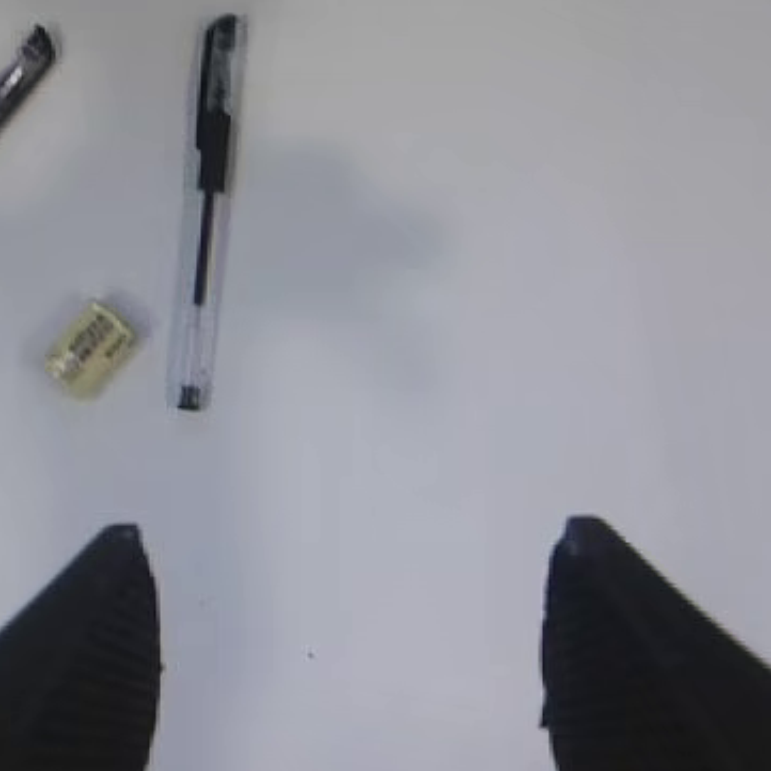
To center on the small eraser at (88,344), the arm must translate left.
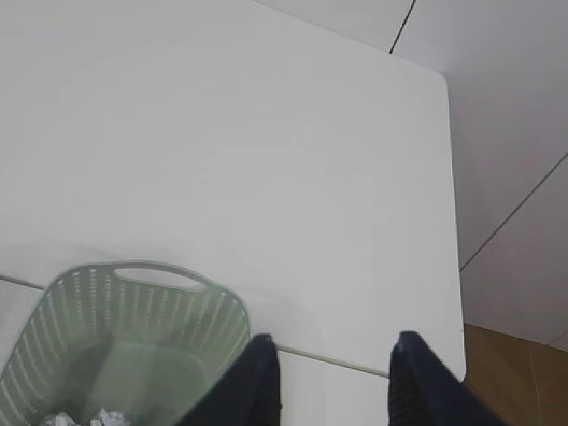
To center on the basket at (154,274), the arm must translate left.
